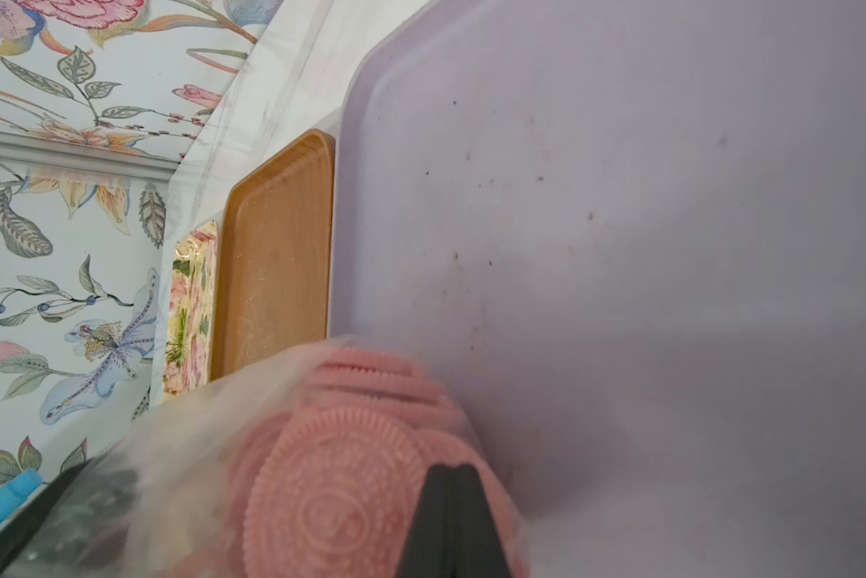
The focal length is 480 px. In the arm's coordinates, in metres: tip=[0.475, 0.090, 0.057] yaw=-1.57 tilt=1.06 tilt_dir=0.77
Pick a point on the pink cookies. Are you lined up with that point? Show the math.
Pink cookies: pixel (332, 521)
Where the gripper would land if lowered vertically: (576, 469)
Error right in the image ≈ -0.012 m
Error up in the image ≈ -0.003 m
Image right, in the arm's axes = (cos(yaw), sin(yaw)) = (cos(-1.57), sin(-1.57)) = (0.001, -1.000)
Image up, in the arm's axes = (-sin(yaw), cos(yaw)) = (1.000, 0.001)
Move = error right · image right + error up · image up = -0.012 · (0.001, -1.000) + (-0.003) · (1.000, 0.001) = (-0.003, 0.012) m
Goal = tip + move = (0.475, 0.090) + (-0.003, 0.012) = (0.472, 0.102) m
Length of the move = √((-0.003)² + 0.012²) = 0.012 m
Lined up (within 0.02 m)? 0.012 < 0.02, so yes
